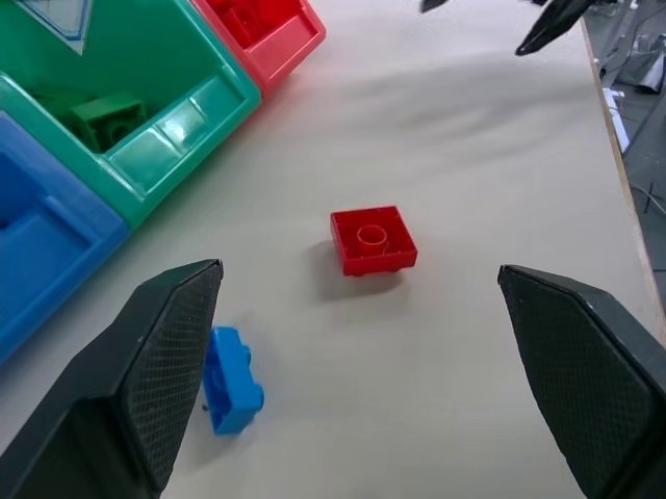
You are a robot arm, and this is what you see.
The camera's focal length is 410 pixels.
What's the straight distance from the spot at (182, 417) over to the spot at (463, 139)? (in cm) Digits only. 24.7
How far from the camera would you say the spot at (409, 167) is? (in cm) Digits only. 24.5
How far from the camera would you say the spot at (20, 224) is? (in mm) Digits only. 135
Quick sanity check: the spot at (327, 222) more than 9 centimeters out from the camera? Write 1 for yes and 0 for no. 1
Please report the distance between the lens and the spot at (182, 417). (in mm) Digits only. 76
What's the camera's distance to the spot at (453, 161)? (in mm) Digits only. 250
